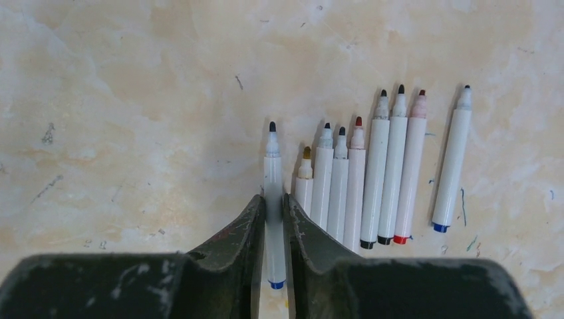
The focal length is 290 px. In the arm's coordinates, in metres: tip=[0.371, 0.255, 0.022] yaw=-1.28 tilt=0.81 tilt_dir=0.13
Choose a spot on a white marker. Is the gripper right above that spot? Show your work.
White marker: at (449, 183)
Spot straight below the gripper: (274, 201)
Gap right in the image: about 0.100 m
Gap up in the image: about 0.008 m
Image right, in the arm's axes = (cos(yaw), sin(yaw)) = (cos(-1.28), sin(-1.28)) = (0.287, -0.958)
Image up, in the arm's axes = (-sin(yaw), cos(yaw)) = (0.958, 0.287)
Move = gap right * image right + gap up * image up = 0.100 * (0.287, -0.958) + 0.008 * (0.958, 0.287) = (0.036, -0.094) m
Goal = tip + move = (0.371, 0.255) + (0.036, -0.094) = (0.407, 0.161) m
Length of the move = sqrt(0.036^2 + (-0.094)^2) = 0.101 m
Lined up (within 0.02 m)? 0.101 >= 0.02, so no
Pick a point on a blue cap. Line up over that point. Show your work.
Blue cap: at (439, 228)
Spot straight below the gripper: (274, 201)
Gap right in the image: about 0.097 m
Gap up in the image: about -0.020 m
Image right, in the arm's axes = (cos(yaw), sin(yaw)) = (cos(-1.28), sin(-1.28)) = (0.287, -0.958)
Image up, in the arm's axes = (-sin(yaw), cos(yaw)) = (0.958, 0.287)
Move = gap right * image right + gap up * image up = 0.097 * (0.287, -0.958) + (-0.020) * (0.958, 0.287) = (0.009, -0.099) m
Goal = tip + move = (0.371, 0.255) + (0.009, -0.099) = (0.380, 0.156) m
Length of the move = sqrt(0.009^2 + (-0.099)^2) = 0.099 m
Lined up before the move (within 0.02 m)? 0.099 >= 0.02, so no
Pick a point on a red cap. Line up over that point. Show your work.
Red cap: at (400, 240)
Spot straight below the gripper: (274, 201)
Gap right in the image: about 0.072 m
Gap up in the image: about -0.025 m
Image right, in the arm's axes = (cos(yaw), sin(yaw)) = (cos(-1.28), sin(-1.28)) = (0.287, -0.958)
Image up, in the arm's axes = (-sin(yaw), cos(yaw)) = (0.958, 0.287)
Move = gap right * image right + gap up * image up = 0.072 * (0.287, -0.958) + (-0.025) * (0.958, 0.287) = (-0.003, -0.076) m
Goal = tip + move = (0.371, 0.255) + (-0.003, -0.076) = (0.368, 0.179) m
Length of the move = sqrt((-0.003)^2 + (-0.076)^2) = 0.076 m
Lined up before the move (within 0.02 m)? 0.076 >= 0.02, so no
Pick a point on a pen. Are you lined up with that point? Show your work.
Pen: at (273, 161)
Spot straight below the gripper: (274, 201)
Gap right in the image: about -0.001 m
Gap up in the image: about 0.021 m
Image right, in the arm's axes = (cos(yaw), sin(yaw)) = (cos(-1.28), sin(-1.28)) = (0.287, -0.958)
Image up, in the arm's axes = (-sin(yaw), cos(yaw)) = (0.958, 0.287)
Move = gap right * image right + gap up * image up = -0.001 * (0.287, -0.958) + 0.021 * (0.958, 0.287) = (0.020, 0.007) m
Goal = tip + move = (0.371, 0.255) + (0.020, 0.007) = (0.391, 0.262) m
Length of the move = sqrt(0.020^2 + 0.007^2) = 0.021 m
Lined up (within 0.02 m)? 0.021 >= 0.02, so no
